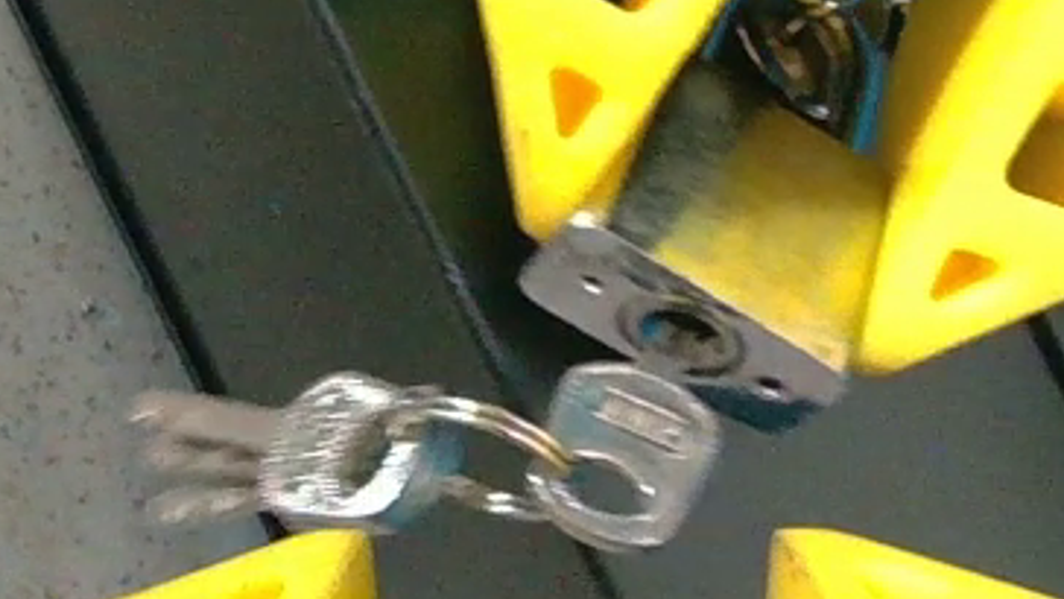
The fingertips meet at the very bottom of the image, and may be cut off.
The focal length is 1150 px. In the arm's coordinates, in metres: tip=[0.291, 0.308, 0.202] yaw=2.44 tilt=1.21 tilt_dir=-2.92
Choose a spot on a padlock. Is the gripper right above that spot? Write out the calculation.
Padlock: pixel (703, 317)
Spot straight below the gripper: left of the picture
Error right in the picture ≈ 0.007 m
Error up in the picture ≈ 0.023 m
Picture right, in the arm's axes = (cos(yaw), sin(yaw)) = (cos(2.44), sin(2.44)) = (-0.764, 0.645)
Picture up, in the arm's axes = (-sin(yaw), cos(yaw)) = (-0.645, -0.764)
Move = error right × picture right + error up × picture up = 0.007 × (-0.764, 0.645) + 0.023 × (-0.645, -0.764) = (-0.020, -0.013) m
Target = tip + move = (0.291, 0.308) + (-0.020, -0.013) = (0.271, 0.295) m
Length of the move = √((-0.020)² + (-0.013)²) = 0.024 m
Lined up (within 0.02 m)? 0.024 ≥ 0.02, so no
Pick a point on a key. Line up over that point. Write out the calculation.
Key: pixel (641, 457)
Spot straight below the gripper: left of the picture
Error right in the picture ≈ 0.011 m
Error up in the picture ≈ 0.012 m
Picture right, in the arm's axes = (cos(yaw), sin(yaw)) = (cos(2.44), sin(2.44)) = (-0.764, 0.645)
Picture up, in the arm's axes = (-sin(yaw), cos(yaw)) = (-0.645, -0.764)
Move = error right × picture right + error up × picture up = 0.011 × (-0.764, 0.645) + 0.012 × (-0.645, -0.764) = (-0.016, -0.002) m
Target = tip + move = (0.291, 0.308) + (-0.016, -0.002) = (0.275, 0.306) m
Length of the move = √((-0.016)² + (-0.002)²) = 0.016 m
Lined up to begin with (within 0.02 m)? 0.016 < 0.02, so yes
